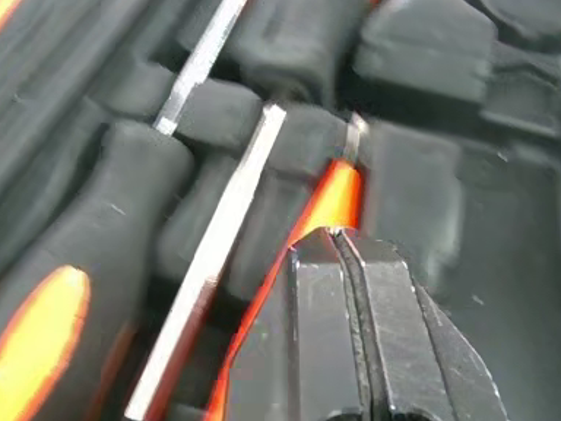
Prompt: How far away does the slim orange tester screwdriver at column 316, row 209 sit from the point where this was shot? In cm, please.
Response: Estimated at 11.8 centimeters.

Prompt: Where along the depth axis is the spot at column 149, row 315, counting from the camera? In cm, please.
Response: Roughly 11.0 centimeters from the viewpoint.

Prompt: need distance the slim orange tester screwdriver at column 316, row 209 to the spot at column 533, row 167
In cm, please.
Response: Just about 6.7 centimeters.

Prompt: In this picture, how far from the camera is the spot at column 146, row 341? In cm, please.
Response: Approximately 10.8 centimeters.

